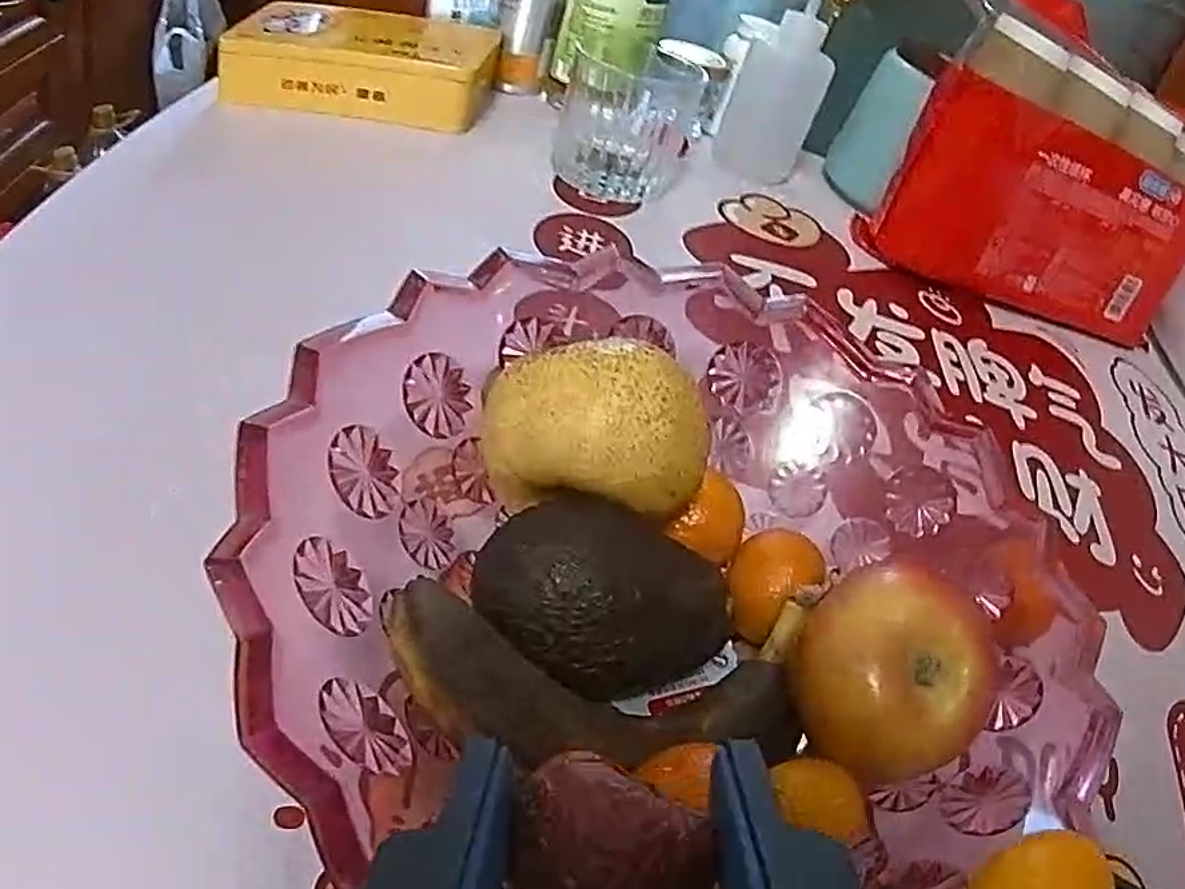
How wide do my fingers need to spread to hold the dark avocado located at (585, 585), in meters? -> 0.073m.
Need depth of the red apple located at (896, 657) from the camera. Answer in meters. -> 0.216m.
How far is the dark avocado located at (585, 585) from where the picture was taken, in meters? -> 0.226m.
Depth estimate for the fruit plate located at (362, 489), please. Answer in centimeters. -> 24.2cm.
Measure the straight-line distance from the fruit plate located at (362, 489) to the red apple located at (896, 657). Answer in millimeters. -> 163mm.
